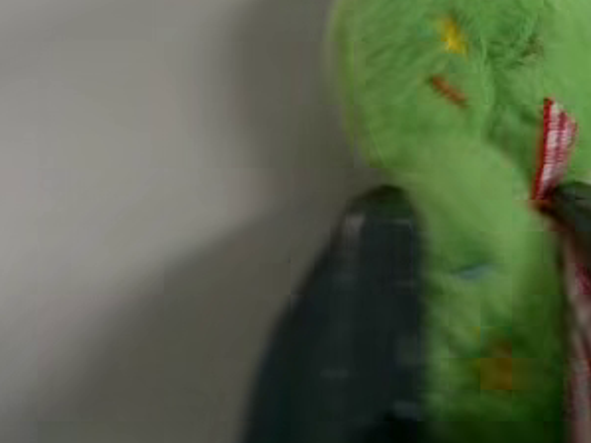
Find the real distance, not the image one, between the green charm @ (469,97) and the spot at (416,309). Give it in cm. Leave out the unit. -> 3.5
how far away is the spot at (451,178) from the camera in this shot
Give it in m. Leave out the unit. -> 0.089
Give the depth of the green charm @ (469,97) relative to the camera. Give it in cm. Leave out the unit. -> 9.4
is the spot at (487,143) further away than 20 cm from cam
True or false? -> False.
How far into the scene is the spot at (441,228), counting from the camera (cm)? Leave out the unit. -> 8.6
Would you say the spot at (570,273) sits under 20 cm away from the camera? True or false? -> True.
